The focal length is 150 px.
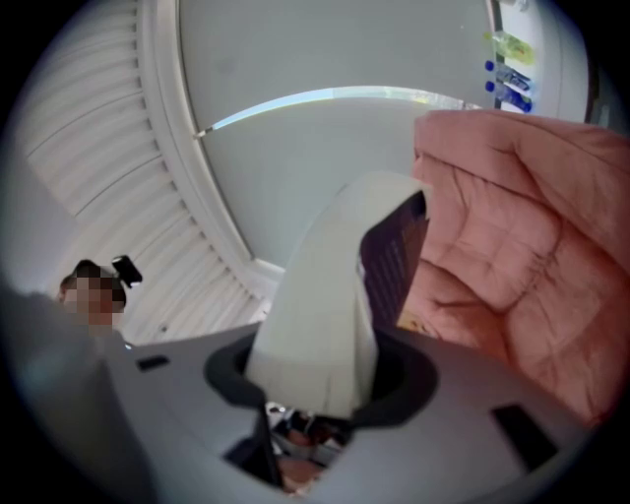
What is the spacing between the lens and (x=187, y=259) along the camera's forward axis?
1.528m

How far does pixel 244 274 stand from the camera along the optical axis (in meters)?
2.192

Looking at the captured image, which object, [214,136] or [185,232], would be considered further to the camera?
[185,232]

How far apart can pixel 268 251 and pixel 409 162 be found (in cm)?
171.3

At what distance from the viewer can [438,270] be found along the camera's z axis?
1.460 feet

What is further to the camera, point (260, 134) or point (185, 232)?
point (185, 232)

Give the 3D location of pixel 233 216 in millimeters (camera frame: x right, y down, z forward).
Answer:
(-1023, -376, 1644)

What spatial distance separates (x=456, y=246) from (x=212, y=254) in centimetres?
247.1

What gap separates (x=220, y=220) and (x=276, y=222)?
767mm

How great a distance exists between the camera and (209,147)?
3.419 feet

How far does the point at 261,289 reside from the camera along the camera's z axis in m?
2.484

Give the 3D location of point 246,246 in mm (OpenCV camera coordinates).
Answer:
(-1017, -5, 1993)

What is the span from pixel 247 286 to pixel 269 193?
202.5cm

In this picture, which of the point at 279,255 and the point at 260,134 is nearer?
the point at 260,134

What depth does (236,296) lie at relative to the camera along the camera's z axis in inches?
96.39

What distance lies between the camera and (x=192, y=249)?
5.158 ft

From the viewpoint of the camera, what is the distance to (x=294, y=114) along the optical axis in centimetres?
65.0

